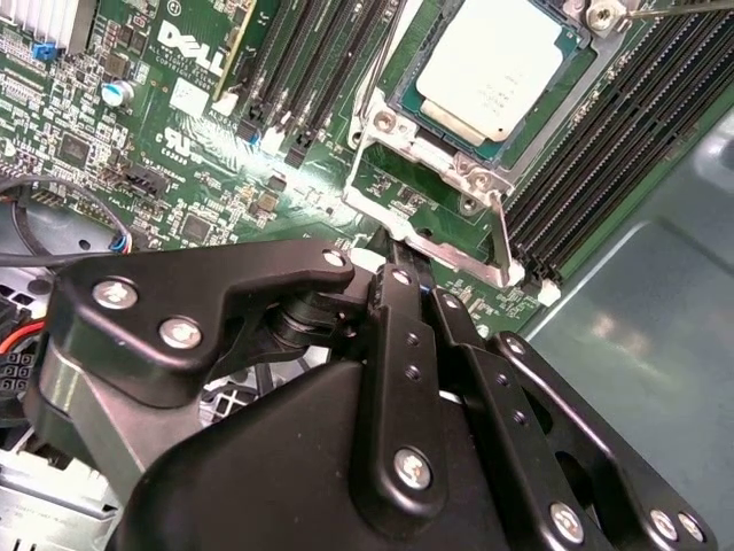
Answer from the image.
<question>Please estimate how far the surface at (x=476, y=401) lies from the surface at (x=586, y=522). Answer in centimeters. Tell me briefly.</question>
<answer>Estimated: 2.8 cm.</answer>
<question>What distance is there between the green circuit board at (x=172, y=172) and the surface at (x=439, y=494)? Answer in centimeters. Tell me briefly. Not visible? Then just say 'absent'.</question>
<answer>Estimated: 17.9 cm.</answer>
